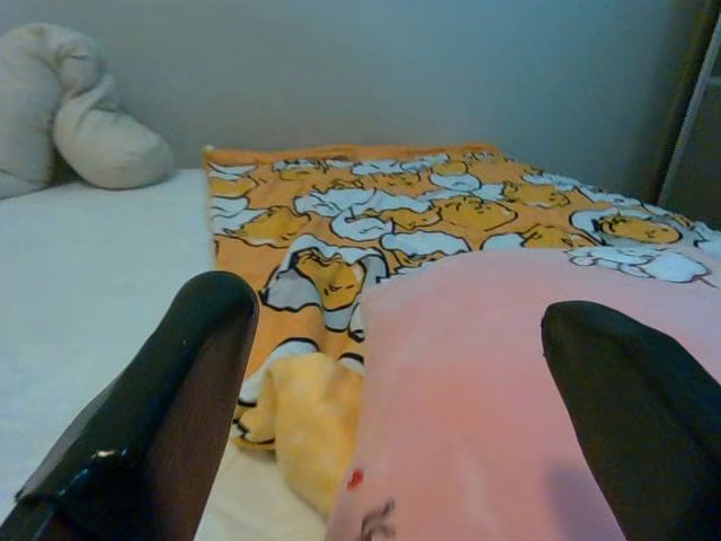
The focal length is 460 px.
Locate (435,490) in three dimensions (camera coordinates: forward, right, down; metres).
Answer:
(0.148, 0.023, 0.071)

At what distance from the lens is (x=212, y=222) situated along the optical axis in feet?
2.45

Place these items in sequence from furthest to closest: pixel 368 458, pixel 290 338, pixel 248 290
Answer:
pixel 290 338, pixel 368 458, pixel 248 290

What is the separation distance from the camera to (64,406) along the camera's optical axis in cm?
38.3

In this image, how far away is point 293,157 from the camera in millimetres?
1088

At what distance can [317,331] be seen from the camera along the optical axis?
1.410ft

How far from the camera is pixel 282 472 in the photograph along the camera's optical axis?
0.30m

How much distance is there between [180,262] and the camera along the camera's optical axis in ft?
2.07

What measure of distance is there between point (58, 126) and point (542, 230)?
0.91 m

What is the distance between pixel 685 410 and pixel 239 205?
2.639ft

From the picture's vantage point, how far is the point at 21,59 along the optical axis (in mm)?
837

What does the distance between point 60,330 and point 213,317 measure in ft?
1.64

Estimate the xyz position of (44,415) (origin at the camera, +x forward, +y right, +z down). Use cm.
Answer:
(37.3, -26.1, 11.8)

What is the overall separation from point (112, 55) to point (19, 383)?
0.82 metres

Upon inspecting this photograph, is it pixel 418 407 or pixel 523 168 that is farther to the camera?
pixel 523 168

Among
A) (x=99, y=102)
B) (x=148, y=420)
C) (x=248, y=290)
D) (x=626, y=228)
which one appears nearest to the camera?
(x=148, y=420)

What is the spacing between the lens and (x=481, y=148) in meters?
1.23

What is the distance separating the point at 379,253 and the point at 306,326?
213 mm

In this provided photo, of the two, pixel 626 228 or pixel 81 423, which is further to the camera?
pixel 626 228

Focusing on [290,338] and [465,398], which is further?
[290,338]

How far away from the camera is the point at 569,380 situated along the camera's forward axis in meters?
0.10

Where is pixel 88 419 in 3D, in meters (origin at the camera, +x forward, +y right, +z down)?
(0.061, -0.037, 0.020)

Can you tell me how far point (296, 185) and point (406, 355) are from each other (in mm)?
743
